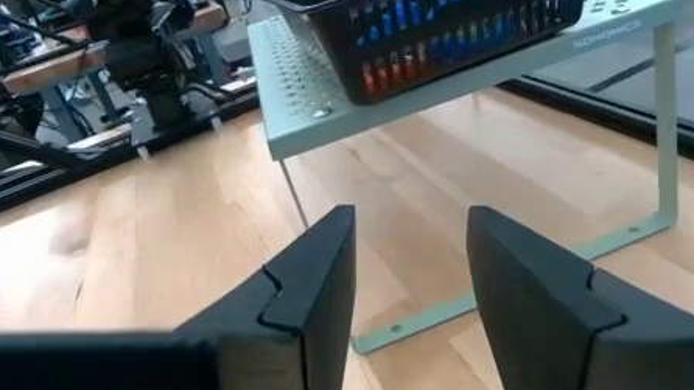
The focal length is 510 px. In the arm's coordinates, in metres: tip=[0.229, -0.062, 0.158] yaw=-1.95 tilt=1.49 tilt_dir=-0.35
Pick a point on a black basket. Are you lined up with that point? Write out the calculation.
Black basket: pixel (411, 14)
Where the gripper would land if lowered vertically: below the image
Gap right in the image ≈ 0.012 m
Gap up in the image ≈ 0.136 m
Image right, in the arm's axes = (cos(yaw), sin(yaw)) = (cos(-1.95), sin(-1.95)) = (-0.370, -0.929)
Image up, in the arm's axes = (-sin(yaw), cos(yaw)) = (0.929, -0.370)
Move = gap right * image right + gap up * image up = 0.012 * (-0.370, -0.929) + 0.136 * (0.929, -0.370) = (0.122, -0.061) m
Goal = tip + move = (0.229, -0.062) + (0.122, -0.061) = (0.351, -0.123) m
Distance to move = sqrt(0.122^2 + (-0.061)^2) = 0.136 m
Lined up (within 0.02 m)? 0.136 >= 0.02, so no
